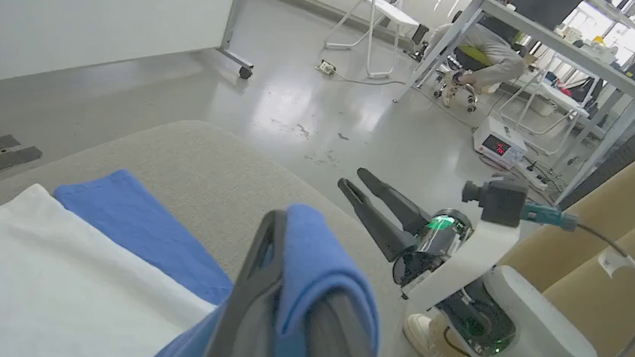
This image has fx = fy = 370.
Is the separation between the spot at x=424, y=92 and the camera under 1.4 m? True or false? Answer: false
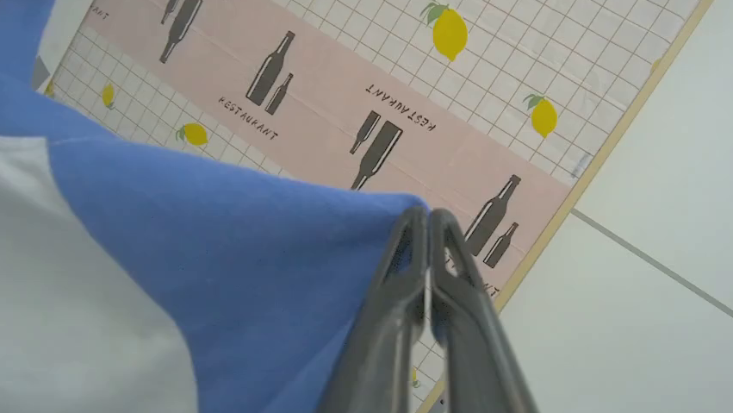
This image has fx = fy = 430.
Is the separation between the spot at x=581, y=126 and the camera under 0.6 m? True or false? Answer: false
